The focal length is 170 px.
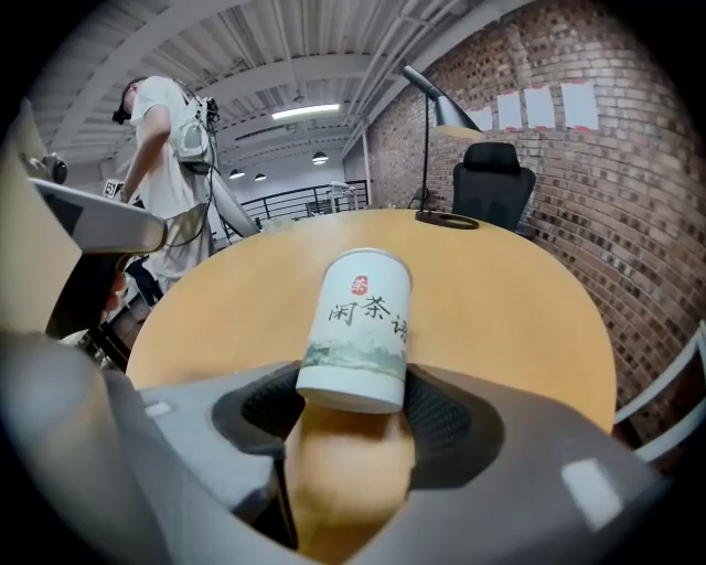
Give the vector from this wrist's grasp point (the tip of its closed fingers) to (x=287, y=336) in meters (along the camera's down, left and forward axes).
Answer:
(0.006, 0.066, 0.062)

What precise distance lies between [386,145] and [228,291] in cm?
379.9

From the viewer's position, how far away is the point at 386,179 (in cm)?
319.7

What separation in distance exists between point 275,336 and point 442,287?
0.713 feet

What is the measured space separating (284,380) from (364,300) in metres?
0.057

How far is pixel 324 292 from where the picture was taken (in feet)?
0.319

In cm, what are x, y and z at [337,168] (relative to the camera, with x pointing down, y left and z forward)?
(-377.5, 60.3, 492.4)

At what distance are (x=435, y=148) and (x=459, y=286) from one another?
231.1cm

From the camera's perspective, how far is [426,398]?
64 millimetres

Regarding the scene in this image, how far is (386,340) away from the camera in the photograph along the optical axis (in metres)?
0.077

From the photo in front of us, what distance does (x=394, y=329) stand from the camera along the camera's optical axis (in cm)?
8.2

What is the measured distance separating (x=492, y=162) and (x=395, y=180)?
2.502m

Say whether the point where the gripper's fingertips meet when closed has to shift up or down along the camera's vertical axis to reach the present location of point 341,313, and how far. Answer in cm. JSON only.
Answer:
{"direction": "up", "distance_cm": 3.7}

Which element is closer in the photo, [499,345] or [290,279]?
[499,345]

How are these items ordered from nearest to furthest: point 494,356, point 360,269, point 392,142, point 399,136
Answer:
1. point 360,269
2. point 494,356
3. point 399,136
4. point 392,142

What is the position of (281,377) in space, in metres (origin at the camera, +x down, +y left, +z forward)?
(0.047, 0.035, 0.071)

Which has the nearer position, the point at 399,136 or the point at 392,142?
the point at 399,136

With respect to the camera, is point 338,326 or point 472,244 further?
point 472,244

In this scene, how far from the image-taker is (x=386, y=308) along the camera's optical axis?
0.279ft

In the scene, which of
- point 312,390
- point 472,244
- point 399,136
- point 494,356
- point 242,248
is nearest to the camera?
point 312,390

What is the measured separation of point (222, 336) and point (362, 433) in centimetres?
19.4

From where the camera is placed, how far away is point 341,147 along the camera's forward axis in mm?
4638

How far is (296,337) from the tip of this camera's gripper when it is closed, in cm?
8.1

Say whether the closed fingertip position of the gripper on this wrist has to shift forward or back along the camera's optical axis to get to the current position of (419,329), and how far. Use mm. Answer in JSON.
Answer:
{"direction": "forward", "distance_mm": 52}

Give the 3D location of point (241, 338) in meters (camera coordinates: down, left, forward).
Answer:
(0.067, 0.134, 0.168)

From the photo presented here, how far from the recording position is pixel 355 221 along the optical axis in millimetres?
600

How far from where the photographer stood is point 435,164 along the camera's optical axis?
1.719m
